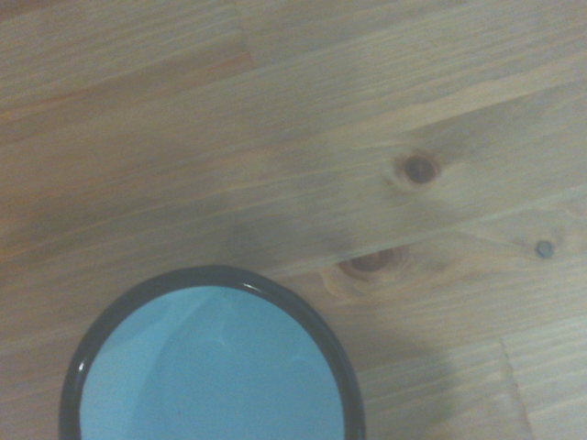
Looking through the camera, the spot at pixel (539, 359) is about 9.1 inches away.
From where the picture was taken, the spot at pixel (410, 101) is about 9.7 inches away.
The camera is separated from the spot at pixel (55, 40) by 10.4 inches.
The photo places the spot at pixel (97, 106) at a depth of 10.2 inches.
The spot at pixel (487, 221) has a depth from the camera of 9.4 inches.
The spot at pixel (496, 70) is at a depth of 9.6 inches.
As far as I can tell, the spot at pixel (446, 326) is 9.3 inches from the camera.
